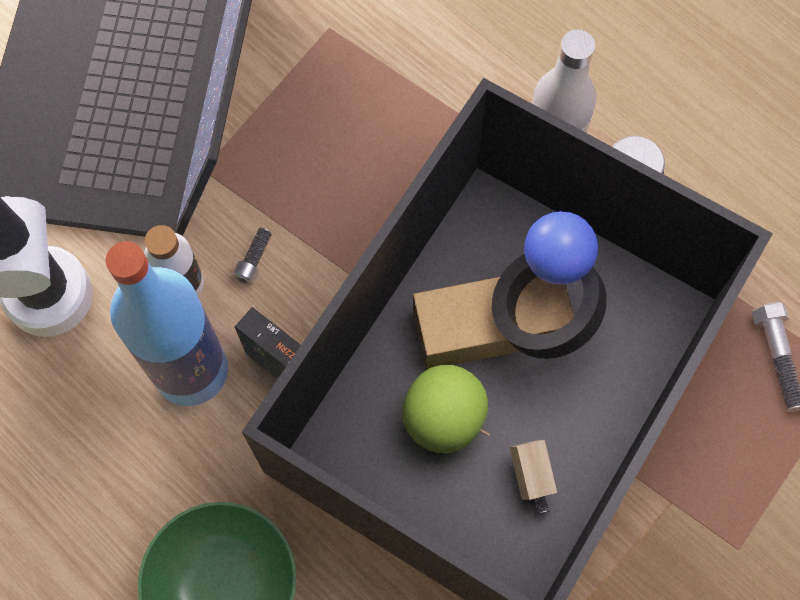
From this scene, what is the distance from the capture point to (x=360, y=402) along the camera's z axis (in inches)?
47.49

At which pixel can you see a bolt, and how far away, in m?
(252, 258), 1.245 m

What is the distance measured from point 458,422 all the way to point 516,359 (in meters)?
0.129

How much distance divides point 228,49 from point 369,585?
20.59 inches

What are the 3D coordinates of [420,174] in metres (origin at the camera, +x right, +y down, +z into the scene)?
(0.019, -0.114, 1.106)

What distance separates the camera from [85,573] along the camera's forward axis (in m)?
1.157

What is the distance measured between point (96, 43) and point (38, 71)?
70 millimetres

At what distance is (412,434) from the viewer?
3.753ft

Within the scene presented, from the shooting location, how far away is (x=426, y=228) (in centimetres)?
122.1

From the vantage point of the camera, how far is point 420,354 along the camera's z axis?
1223mm

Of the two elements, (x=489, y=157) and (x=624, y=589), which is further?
(x=624, y=589)

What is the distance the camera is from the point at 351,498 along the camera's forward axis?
3.302 ft

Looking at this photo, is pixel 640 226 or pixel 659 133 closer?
pixel 640 226

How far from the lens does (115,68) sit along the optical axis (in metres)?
1.327

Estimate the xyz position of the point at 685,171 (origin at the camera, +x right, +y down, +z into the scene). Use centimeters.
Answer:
(49.1, -22.1, 209.0)

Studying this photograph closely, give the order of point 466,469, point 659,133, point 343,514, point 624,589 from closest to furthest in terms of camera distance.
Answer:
point 343,514, point 466,469, point 624,589, point 659,133

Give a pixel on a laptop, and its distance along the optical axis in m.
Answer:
[117, 107], 1.310 m

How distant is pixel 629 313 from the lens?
1.236 m

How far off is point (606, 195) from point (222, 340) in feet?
1.345
